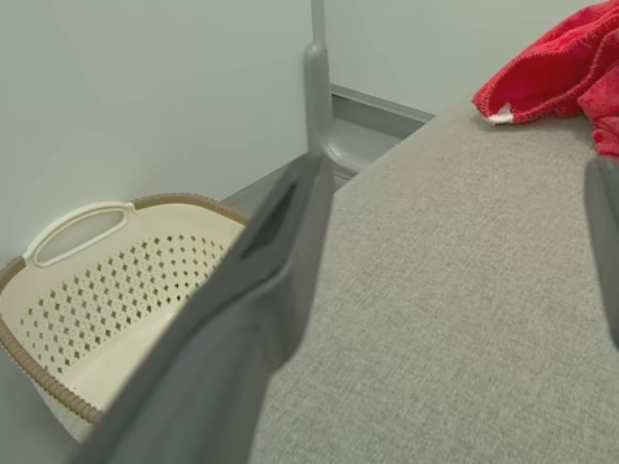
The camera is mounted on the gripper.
Q1. Which lies at the greater depth: the spot at (121, 252) or the spot at (27, 33)? Use a full sentence.
A1. Of the spot at (121, 252) and the spot at (27, 33), the more remote from the camera is the spot at (121, 252).

Q2. Which has the larger depth value, the spot at (43, 185) or the spot at (238, 312)? Use a full sentence.
A2. For the spot at (43, 185) versus the spot at (238, 312), the deeper object is the spot at (43, 185).

Q3. what depth is the spot at (187, 436) at
Give it in millimeters. Use a full sentence.
A3. Relative to the camera, the spot at (187, 436) sits at a depth of 70 mm.

Q4. For this image, is the camera closer to the spot at (381, 128) or not, when compared with the spot at (397, 371)? Yes or no?
A4. No.

Q5. If you stretched a string from the spot at (381, 128) straight to the spot at (27, 33), how long would it be (millimeters)? Use a full sentence.
A5. Going straight from the spot at (381, 128) to the spot at (27, 33) covers 673 mm.

